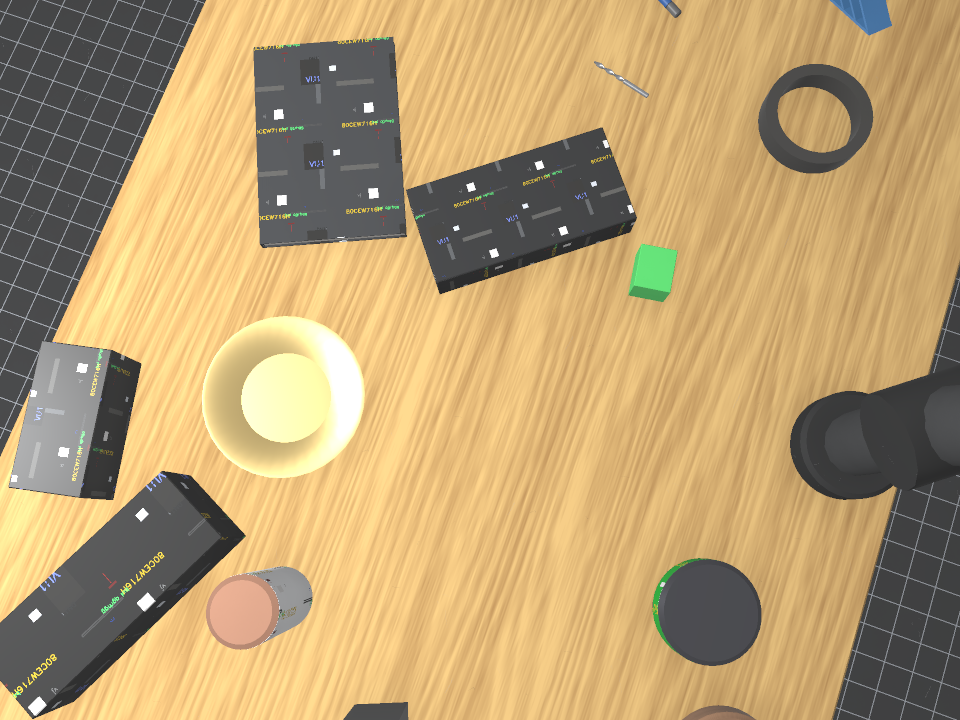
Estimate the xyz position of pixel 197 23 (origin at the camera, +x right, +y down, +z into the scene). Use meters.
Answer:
(-0.274, -0.326, 0.886)

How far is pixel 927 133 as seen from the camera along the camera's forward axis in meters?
0.856

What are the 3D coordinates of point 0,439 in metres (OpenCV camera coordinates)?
(-0.774, 0.128, 1.474)

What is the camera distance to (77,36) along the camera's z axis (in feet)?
5.246

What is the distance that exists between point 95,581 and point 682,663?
48.5 cm

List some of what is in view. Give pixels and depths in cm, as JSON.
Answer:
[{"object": "box", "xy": [521, 210], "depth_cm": 80.4}, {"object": "book", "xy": [328, 143], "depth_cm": 84.9}]

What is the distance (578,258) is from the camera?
2.753 ft

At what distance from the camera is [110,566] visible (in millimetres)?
723

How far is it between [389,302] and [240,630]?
1.042ft

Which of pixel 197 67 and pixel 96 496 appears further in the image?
pixel 197 67

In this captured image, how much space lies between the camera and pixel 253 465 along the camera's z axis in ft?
2.607

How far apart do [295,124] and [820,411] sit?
1.762 feet

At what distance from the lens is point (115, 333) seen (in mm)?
832

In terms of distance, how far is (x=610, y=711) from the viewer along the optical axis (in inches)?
30.25

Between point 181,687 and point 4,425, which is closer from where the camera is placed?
point 181,687

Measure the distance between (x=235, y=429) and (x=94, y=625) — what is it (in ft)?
0.631

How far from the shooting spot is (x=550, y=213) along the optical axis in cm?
80.3
